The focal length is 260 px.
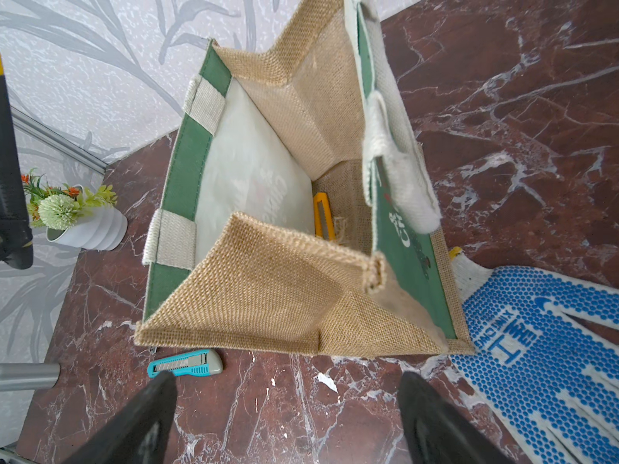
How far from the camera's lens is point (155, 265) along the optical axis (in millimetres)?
167

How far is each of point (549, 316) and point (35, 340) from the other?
1.007m

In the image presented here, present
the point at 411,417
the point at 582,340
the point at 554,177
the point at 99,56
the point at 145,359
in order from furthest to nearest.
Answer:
the point at 99,56 > the point at 145,359 > the point at 554,177 > the point at 582,340 > the point at 411,417

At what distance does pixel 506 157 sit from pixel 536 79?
10.8 cm

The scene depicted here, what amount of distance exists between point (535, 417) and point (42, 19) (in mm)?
929

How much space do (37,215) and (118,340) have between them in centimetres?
29.3

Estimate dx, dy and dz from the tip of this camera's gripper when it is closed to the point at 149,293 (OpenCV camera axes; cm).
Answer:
(-9.4, -1.4, 6.3)

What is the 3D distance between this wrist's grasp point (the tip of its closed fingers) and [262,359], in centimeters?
29.0

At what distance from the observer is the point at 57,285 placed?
666 mm

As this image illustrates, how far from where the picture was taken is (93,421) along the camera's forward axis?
432 mm

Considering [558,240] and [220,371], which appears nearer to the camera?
[558,240]

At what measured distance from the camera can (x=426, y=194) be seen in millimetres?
142

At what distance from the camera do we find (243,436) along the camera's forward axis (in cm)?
32.7

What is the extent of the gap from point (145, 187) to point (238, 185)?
1.710 ft

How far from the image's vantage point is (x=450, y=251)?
12.31 inches

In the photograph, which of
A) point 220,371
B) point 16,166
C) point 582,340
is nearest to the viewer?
point 16,166

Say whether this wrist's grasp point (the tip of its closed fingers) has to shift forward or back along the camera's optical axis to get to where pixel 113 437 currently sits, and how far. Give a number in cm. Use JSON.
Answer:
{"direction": "back", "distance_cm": 3.4}

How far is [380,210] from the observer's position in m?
0.109

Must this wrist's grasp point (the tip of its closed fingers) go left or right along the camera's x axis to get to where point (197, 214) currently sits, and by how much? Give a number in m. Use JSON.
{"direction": "left", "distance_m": 0.085}

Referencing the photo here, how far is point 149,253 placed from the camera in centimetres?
16.7

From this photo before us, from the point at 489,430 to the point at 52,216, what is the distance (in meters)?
0.706

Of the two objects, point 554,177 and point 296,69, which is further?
point 554,177

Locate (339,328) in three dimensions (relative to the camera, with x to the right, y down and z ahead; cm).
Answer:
(3.2, 10.2, 29.9)

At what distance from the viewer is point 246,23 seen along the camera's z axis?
20.18 inches

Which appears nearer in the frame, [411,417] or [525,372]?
[411,417]

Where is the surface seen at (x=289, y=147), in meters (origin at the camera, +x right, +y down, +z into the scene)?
(-0.028, -0.103, 0.340)

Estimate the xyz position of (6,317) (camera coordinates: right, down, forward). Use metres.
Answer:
(-0.739, 0.194, 0.562)
